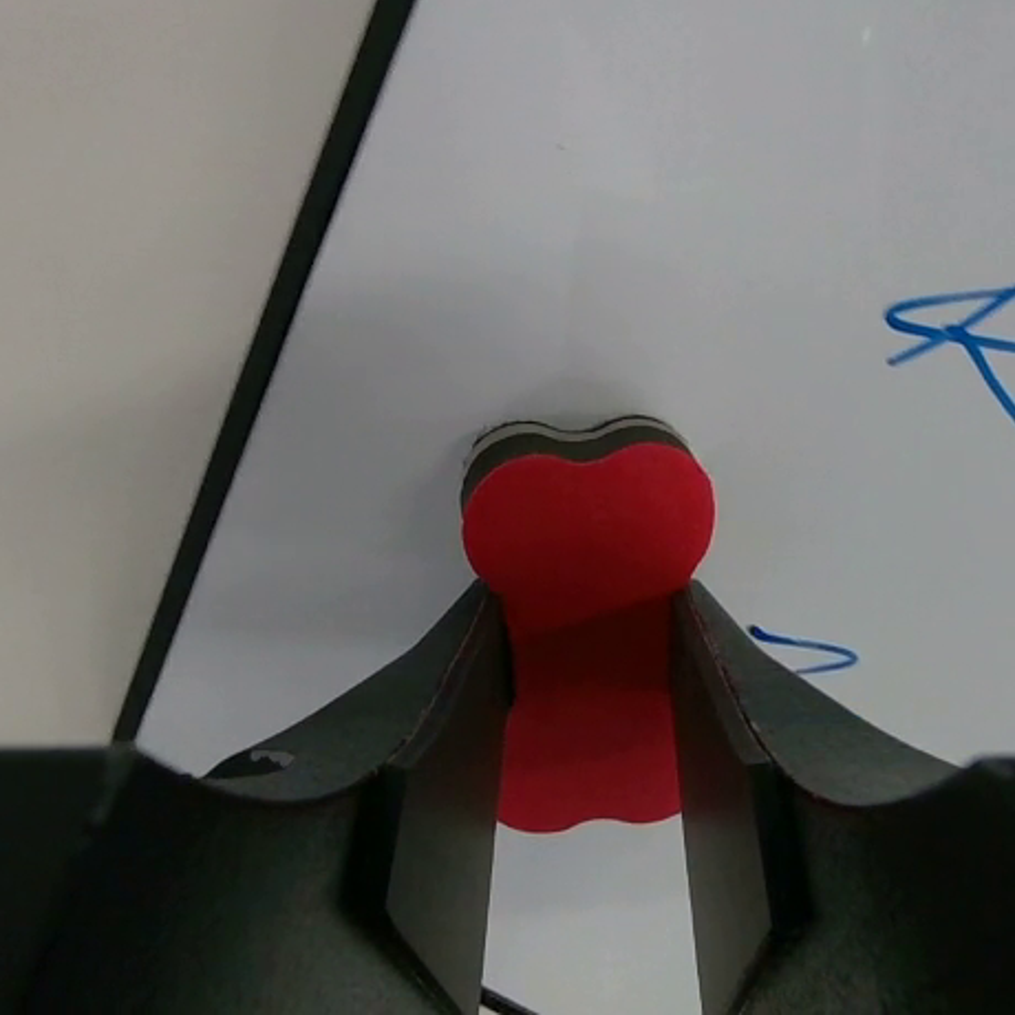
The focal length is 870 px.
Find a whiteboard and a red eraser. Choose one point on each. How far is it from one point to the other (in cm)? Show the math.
Whiteboard: pixel (656, 186), depth: about 12.5 cm
Red eraser: pixel (588, 524), depth: about 12.6 cm
Difference in the image plane: about 5.0 cm
Depth difference = 12.6 - 12.5 = 0.1 cm
Straight-line distance = sqrt(difference in the image plane^2 + depth difference^2) = sqrt(5.0^2 + 0.1^2) = 5.0 cm
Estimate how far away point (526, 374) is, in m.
0.14
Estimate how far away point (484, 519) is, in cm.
12.5
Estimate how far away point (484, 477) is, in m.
0.12
